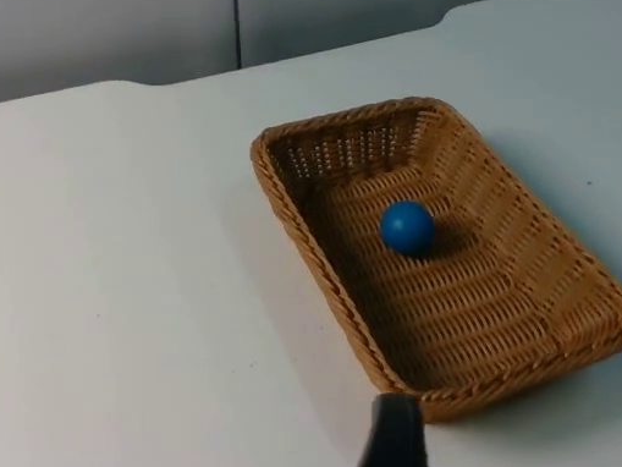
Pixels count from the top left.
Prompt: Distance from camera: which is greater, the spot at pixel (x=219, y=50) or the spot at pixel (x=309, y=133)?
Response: spot at pixel (x=219, y=50)

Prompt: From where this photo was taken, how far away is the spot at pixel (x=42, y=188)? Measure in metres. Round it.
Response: 0.67

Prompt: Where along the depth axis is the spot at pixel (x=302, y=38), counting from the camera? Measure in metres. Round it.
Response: 0.90

